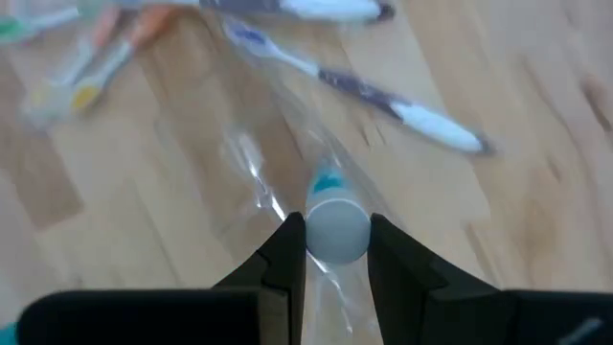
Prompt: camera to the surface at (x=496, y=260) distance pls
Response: about 8.0 inches

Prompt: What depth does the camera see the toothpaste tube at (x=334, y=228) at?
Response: about 4.0 inches

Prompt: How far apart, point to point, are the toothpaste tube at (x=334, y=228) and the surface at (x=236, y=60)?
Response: about 5.9 inches

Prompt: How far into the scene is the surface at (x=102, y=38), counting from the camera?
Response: about 8.2 inches

